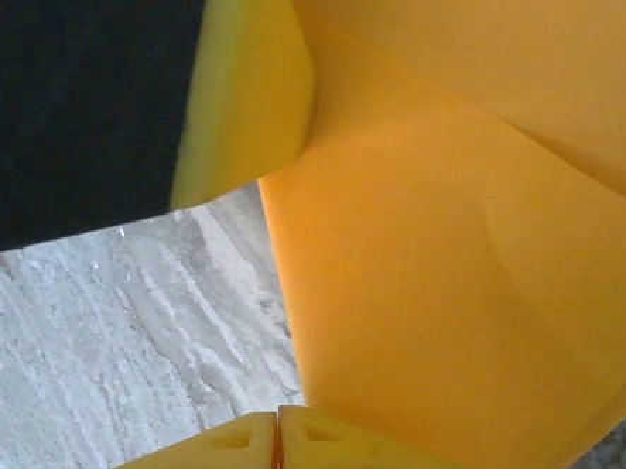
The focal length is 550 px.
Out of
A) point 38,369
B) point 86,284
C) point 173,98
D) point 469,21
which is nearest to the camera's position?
point 173,98

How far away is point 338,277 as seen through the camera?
0.096 meters

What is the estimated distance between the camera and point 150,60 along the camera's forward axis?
0.185ft

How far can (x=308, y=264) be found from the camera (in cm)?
9.9

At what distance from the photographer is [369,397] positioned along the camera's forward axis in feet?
0.320

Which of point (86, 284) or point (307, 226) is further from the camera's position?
point (86, 284)

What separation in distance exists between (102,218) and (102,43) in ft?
0.058

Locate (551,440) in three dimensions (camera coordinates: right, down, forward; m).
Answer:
(0.036, 0.031, 0.085)

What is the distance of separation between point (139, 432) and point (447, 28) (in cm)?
12.0

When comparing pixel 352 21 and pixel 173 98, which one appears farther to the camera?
pixel 352 21

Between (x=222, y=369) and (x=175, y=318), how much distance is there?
16 mm

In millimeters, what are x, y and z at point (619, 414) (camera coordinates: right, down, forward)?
(43, 25, 81)

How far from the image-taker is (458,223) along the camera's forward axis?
0.086 meters

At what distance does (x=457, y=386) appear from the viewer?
90 millimetres

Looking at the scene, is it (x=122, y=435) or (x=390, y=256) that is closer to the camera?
(x=390, y=256)

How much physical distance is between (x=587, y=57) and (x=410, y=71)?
24mm

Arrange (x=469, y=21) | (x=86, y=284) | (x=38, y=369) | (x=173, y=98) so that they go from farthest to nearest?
(x=38, y=369) > (x=86, y=284) > (x=469, y=21) > (x=173, y=98)

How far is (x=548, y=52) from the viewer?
0.077 m

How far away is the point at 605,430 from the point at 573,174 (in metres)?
0.037

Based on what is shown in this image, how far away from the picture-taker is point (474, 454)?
91 mm

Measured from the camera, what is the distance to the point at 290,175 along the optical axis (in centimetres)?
9.8

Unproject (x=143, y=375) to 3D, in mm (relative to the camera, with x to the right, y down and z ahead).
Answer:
(-42, 35, 135)

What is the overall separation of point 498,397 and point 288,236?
43mm
